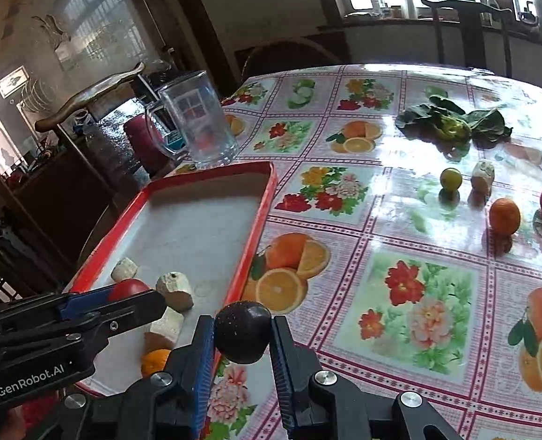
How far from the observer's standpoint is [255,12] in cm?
148.4

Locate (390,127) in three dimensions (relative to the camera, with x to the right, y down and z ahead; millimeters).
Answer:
(179, -140, 390)

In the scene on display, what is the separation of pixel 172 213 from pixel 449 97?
47.9 centimetres

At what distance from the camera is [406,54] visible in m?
1.23

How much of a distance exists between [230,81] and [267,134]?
157.6cm

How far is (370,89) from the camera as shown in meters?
0.45

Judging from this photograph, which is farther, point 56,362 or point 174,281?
point 174,281

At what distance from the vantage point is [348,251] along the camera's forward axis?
25.0cm

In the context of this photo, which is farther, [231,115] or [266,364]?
[231,115]

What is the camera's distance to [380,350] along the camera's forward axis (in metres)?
0.17

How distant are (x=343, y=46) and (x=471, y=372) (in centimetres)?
172.9

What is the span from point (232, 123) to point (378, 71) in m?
0.30

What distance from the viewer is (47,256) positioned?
3.350 feet

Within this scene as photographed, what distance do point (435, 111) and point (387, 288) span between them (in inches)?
11.27

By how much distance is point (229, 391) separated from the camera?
0.18 meters

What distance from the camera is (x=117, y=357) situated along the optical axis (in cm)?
21.8

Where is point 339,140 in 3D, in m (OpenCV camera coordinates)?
(0.101, -0.118, 0.405)

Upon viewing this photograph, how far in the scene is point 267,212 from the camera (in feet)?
1.01

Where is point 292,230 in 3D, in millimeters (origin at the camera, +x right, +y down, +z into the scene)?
(22, 10, 292)

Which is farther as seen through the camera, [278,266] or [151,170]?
[151,170]

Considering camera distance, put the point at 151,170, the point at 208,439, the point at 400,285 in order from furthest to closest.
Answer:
the point at 151,170 > the point at 400,285 > the point at 208,439

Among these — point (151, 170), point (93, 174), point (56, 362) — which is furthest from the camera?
point (93, 174)

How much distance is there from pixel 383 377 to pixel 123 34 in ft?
6.78
